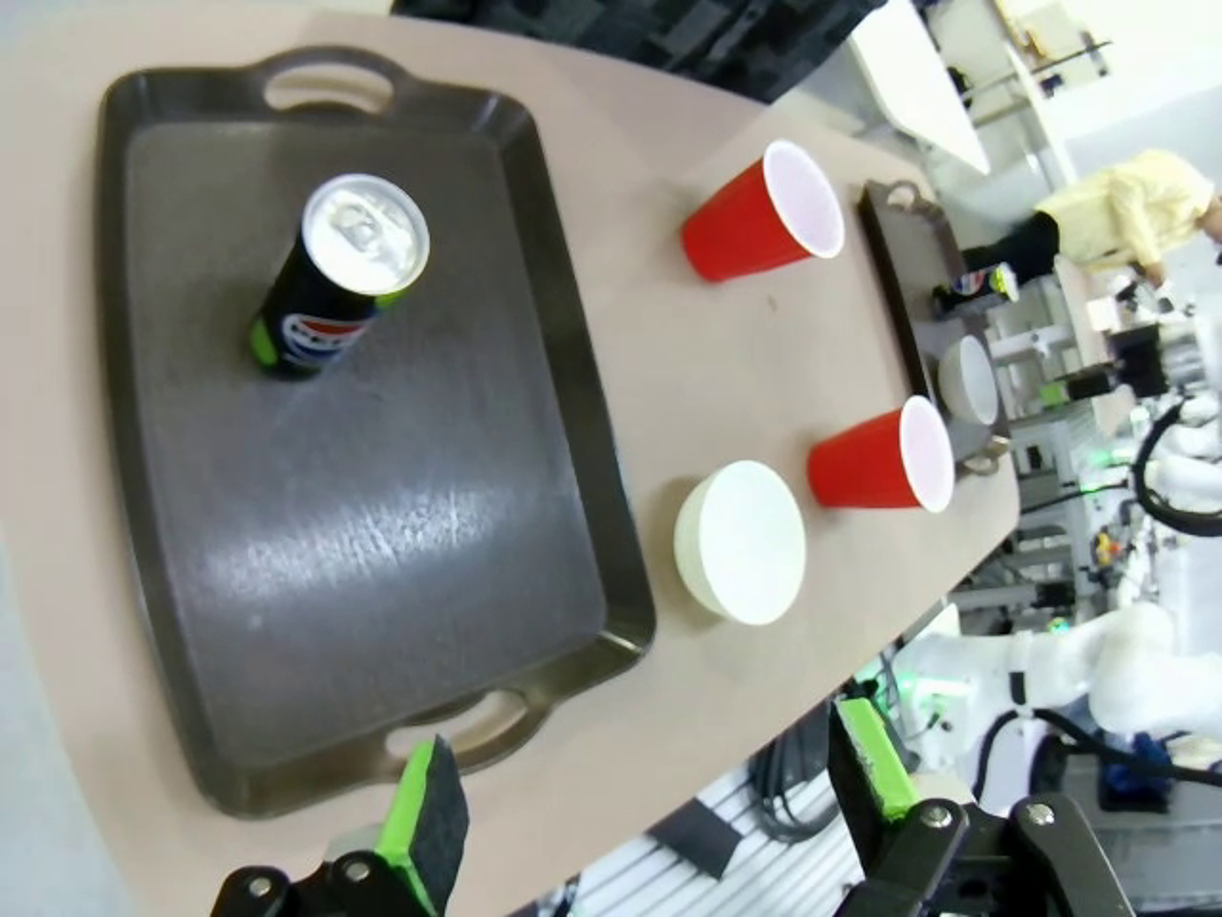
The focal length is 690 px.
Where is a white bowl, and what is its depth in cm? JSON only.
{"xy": [741, 541], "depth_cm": 46.5}
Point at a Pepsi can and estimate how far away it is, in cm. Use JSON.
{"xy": [340, 268], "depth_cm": 23.5}
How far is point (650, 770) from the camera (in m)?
0.44
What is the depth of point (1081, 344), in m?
1.68
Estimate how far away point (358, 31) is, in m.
0.38
